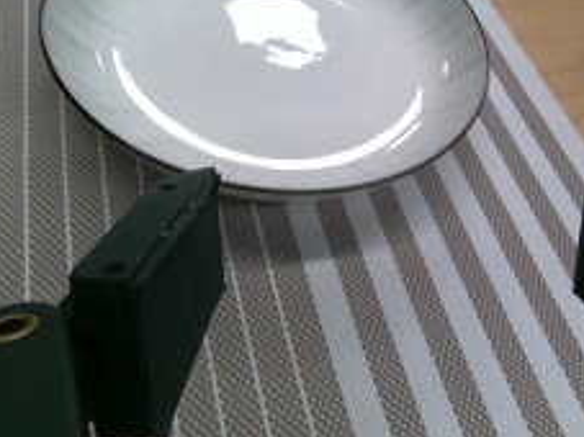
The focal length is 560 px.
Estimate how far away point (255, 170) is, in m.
0.216
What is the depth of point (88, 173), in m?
0.203
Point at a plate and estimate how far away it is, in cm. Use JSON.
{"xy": [263, 42], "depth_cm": 26.1}
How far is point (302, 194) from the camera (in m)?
0.180
